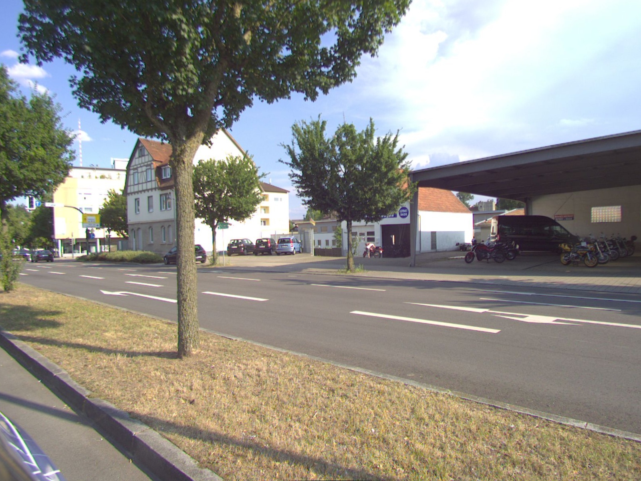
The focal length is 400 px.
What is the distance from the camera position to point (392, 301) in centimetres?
1005

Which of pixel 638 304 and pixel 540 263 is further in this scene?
pixel 540 263

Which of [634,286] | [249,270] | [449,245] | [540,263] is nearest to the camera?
[634,286]

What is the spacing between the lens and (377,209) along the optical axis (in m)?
18.4

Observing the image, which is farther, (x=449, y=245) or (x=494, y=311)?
(x=449, y=245)

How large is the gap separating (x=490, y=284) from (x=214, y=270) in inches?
674

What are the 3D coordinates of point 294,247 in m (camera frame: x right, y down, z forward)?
(-2.25, 0.63, 34.76)

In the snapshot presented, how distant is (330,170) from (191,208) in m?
16.1

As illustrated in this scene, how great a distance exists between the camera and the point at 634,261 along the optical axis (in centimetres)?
1937

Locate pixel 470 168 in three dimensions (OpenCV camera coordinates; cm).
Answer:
(702, -324, 1842)

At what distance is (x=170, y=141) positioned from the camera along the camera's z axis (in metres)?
4.37

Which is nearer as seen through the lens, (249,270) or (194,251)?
(194,251)

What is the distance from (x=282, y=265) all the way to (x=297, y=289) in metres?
12.6

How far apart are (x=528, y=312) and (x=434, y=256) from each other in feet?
70.6

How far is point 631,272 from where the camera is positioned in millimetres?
14500

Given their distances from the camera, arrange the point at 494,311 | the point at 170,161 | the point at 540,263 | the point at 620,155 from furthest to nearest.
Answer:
the point at 540,263, the point at 620,155, the point at 494,311, the point at 170,161

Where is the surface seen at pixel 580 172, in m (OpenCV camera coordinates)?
(14.75, -3.75, 22.09)

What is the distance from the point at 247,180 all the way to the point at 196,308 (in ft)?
55.5

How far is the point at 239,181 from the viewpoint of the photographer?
2507 cm

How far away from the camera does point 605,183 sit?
1093 inches

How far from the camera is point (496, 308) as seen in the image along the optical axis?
8526 mm

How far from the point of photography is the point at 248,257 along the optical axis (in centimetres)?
3646

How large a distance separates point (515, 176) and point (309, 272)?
12.0 metres
